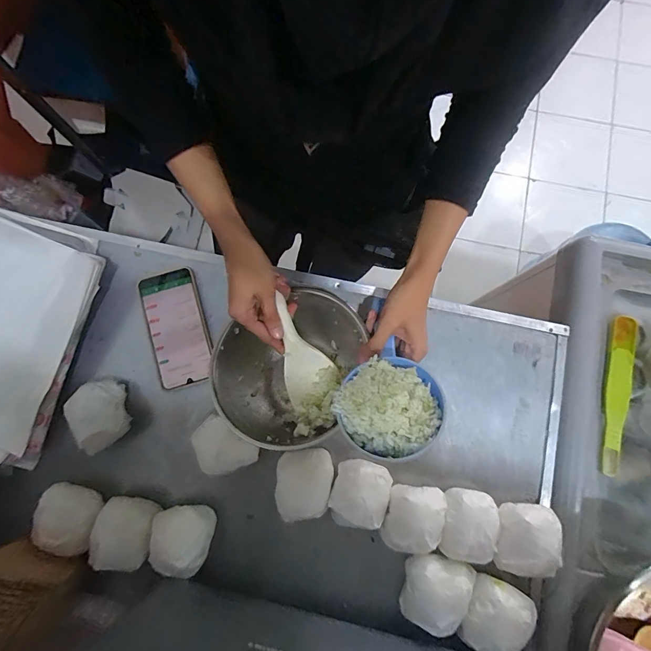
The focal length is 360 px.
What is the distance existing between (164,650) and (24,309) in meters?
0.46

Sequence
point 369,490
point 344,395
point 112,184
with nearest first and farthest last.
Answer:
1. point 344,395
2. point 369,490
3. point 112,184

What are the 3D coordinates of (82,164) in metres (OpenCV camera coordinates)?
(-0.820, -0.545, 1.225)

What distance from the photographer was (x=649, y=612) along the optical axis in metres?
0.45

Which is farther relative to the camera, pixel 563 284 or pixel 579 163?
pixel 579 163

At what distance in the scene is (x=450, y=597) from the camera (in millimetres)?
405

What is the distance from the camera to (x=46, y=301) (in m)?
0.50

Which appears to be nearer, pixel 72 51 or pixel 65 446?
pixel 65 446

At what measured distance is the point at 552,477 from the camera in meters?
0.48

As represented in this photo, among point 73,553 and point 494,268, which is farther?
point 494,268

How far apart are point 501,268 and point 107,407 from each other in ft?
4.61

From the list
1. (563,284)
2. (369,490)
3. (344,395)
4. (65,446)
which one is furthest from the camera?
(563,284)

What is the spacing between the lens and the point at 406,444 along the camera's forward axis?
0.31 meters

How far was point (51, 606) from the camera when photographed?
1.263 feet

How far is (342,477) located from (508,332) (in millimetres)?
304

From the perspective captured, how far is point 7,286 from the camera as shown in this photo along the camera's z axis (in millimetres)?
508

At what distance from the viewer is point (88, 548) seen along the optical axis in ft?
1.45

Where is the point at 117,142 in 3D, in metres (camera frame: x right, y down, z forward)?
(-0.754, -0.664, 1.312)

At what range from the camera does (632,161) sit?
150.1cm

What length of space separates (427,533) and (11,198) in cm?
130.7

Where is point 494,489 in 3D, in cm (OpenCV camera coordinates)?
(22.3, 21.6, 47.7)

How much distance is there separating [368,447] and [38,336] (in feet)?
1.53

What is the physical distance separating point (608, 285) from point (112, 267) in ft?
2.36
